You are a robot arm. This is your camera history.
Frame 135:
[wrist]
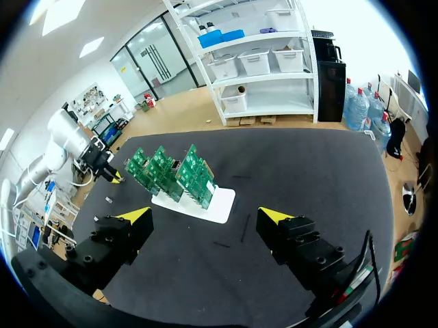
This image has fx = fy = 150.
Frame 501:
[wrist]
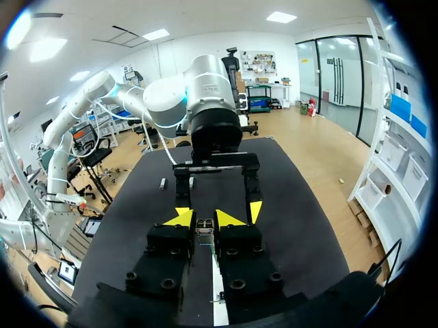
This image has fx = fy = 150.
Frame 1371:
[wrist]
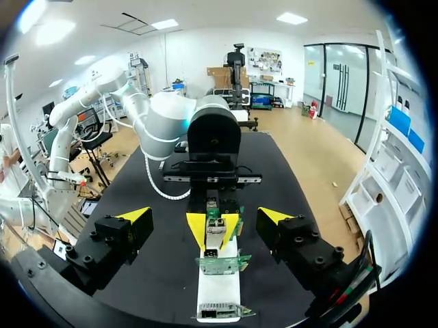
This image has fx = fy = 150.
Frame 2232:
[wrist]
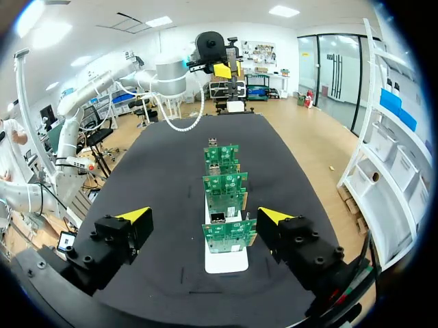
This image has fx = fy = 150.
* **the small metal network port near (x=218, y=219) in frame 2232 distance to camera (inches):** 6
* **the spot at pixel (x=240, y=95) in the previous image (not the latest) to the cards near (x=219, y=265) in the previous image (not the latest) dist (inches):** 85
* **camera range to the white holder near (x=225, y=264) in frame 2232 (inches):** 8
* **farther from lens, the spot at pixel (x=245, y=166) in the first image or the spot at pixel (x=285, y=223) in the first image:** spot at pixel (x=245, y=166) in the first image
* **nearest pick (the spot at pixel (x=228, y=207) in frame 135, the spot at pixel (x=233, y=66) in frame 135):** spot at pixel (x=228, y=207) in frame 135
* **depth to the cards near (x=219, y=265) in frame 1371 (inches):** 6
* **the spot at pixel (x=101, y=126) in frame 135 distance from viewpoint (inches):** 125
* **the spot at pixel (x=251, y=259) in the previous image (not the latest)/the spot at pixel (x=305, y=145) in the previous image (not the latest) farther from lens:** spot at pixel (x=305, y=145) in the previous image (not the latest)
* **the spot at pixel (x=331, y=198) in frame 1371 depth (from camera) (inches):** 43
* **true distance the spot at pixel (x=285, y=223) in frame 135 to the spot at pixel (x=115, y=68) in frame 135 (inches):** 212
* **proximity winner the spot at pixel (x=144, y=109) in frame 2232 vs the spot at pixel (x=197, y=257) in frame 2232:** spot at pixel (x=197, y=257) in frame 2232
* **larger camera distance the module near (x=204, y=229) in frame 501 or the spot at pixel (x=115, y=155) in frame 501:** spot at pixel (x=115, y=155) in frame 501
